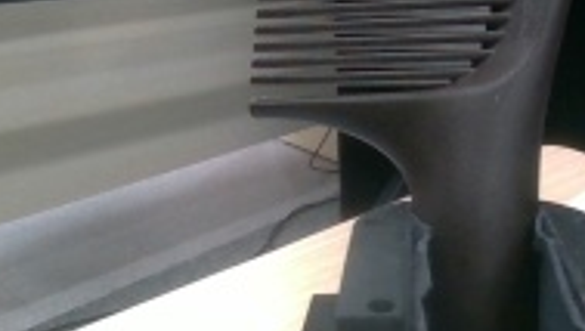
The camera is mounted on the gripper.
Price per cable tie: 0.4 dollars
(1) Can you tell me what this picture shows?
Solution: A dark, comb-like object with long teeth is held upright between gripper jaws, with a pale tabletop and a light panel behind it.
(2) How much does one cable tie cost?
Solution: One cable tie costs 0.4 dollars.
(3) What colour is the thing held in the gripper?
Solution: Dark brown or black
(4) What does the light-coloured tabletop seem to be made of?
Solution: Wood or wood-look laminate
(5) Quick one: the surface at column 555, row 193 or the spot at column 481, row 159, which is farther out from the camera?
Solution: the surface at column 555, row 193
